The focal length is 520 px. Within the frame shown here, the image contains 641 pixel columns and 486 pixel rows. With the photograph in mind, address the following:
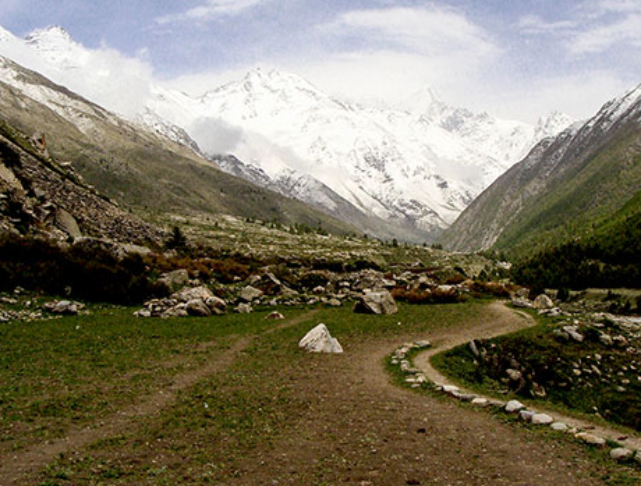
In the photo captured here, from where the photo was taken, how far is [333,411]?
53.4ft

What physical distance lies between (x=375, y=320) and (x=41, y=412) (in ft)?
74.8

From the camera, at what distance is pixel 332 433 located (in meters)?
14.2

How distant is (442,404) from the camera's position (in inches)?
701

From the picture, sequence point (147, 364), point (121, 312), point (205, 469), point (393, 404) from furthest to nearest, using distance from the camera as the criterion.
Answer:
point (121, 312) > point (147, 364) > point (393, 404) > point (205, 469)

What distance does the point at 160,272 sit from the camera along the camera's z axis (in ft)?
145

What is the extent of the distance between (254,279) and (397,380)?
3091cm

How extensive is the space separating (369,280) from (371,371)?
3512 centimetres

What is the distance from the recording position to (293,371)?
2158cm

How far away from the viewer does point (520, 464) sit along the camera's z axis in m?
12.5

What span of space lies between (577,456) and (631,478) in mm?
1570

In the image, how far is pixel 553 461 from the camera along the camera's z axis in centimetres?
1277

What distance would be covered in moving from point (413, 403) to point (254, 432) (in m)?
6.19

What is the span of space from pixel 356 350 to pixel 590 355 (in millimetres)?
12562

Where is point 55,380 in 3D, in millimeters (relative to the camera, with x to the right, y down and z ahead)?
(-8603, 4461, 17241)

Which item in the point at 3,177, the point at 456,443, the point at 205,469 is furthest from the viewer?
the point at 3,177

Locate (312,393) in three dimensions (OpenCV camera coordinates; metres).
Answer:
(-0.25, 5.26, 18.36)

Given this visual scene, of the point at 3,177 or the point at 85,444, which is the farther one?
the point at 3,177

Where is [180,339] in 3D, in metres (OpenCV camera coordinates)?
(-7.10, 4.86, 26.68)

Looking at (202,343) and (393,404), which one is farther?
(202,343)

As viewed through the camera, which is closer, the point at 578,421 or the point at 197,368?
the point at 578,421

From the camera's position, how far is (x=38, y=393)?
51.7ft

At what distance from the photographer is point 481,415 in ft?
54.5
